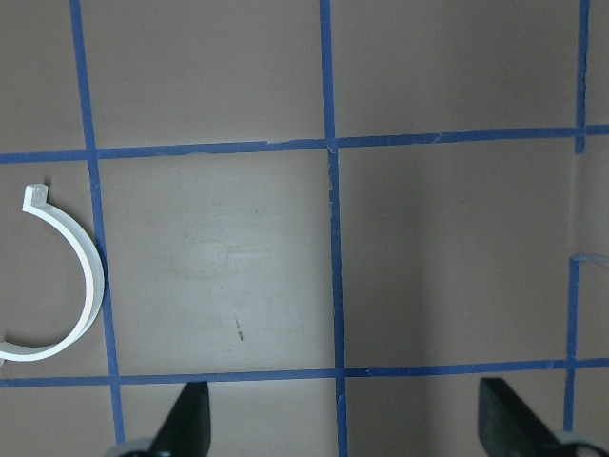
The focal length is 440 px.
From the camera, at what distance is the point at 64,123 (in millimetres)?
436

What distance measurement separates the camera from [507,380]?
46.5 centimetres

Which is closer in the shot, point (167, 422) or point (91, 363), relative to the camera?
point (167, 422)

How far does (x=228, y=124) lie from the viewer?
0.43 metres

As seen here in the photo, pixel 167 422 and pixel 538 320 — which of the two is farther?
pixel 538 320

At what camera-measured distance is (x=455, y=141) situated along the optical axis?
432mm

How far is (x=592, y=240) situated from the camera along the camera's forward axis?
1.452ft

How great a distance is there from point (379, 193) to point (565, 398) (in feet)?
0.97

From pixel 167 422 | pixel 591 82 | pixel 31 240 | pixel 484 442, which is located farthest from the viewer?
pixel 31 240

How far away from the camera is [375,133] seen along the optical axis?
433 mm

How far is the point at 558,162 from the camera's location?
1.420 feet

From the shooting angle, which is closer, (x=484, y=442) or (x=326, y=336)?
(x=484, y=442)

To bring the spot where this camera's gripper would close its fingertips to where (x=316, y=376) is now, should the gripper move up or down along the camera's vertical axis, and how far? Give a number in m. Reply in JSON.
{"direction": "down", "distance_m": 0.097}

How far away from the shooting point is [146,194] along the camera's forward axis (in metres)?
0.45

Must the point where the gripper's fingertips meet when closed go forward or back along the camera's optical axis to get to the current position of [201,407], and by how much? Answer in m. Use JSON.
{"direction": "back", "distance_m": 0.026}

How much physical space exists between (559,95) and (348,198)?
0.739 ft

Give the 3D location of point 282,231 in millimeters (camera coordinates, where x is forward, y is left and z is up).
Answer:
(447, 25, -2)

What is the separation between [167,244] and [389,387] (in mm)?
276

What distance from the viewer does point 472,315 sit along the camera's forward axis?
0.46 m

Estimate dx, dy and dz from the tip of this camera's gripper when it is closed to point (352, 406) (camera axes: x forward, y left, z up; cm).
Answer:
(31.1, -3.6, -13.0)

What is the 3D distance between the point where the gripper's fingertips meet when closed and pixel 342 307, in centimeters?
29.9

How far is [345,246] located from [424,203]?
3.53 inches

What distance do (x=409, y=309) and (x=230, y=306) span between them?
185 millimetres

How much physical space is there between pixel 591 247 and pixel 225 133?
15.09 inches

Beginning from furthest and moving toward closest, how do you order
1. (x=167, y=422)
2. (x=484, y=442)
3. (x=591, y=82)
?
(x=591, y=82), (x=484, y=442), (x=167, y=422)

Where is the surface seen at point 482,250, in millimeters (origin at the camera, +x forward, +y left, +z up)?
(446, -178, -21)

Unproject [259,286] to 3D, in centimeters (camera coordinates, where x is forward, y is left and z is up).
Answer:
(45.6, 4.9, -5.8)
